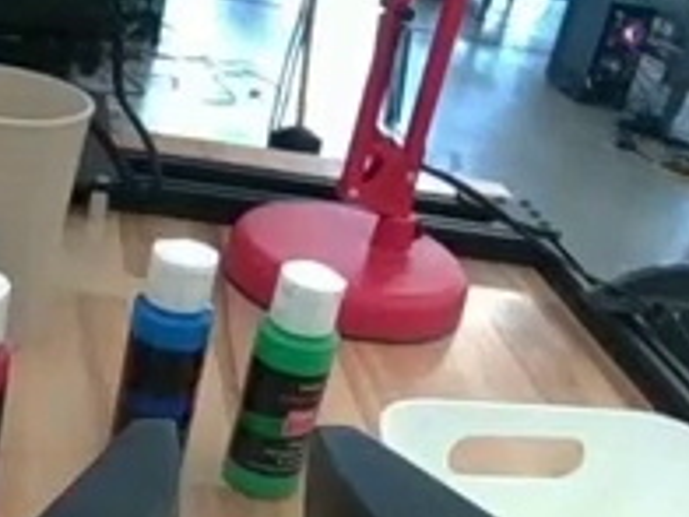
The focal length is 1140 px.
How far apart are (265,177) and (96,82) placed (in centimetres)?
14.5

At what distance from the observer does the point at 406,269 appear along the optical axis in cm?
69.2

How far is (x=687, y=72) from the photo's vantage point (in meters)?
5.150

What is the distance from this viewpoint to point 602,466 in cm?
44.7

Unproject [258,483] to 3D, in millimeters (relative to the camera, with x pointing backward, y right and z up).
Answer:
(-477, -38, -95)

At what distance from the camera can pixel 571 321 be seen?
0.752 metres

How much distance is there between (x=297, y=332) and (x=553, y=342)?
0.298 meters

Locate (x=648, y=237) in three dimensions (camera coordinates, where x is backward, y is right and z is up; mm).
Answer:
(-3860, 939, 57)

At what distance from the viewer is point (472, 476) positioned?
447mm

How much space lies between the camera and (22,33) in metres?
0.688

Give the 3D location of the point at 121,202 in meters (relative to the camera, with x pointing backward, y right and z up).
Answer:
(-0.745, -0.149, 0.037)

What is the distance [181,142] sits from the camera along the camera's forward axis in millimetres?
886

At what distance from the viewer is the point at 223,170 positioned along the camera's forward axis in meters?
0.810

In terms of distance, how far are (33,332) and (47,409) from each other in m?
0.067

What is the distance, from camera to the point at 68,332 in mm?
571
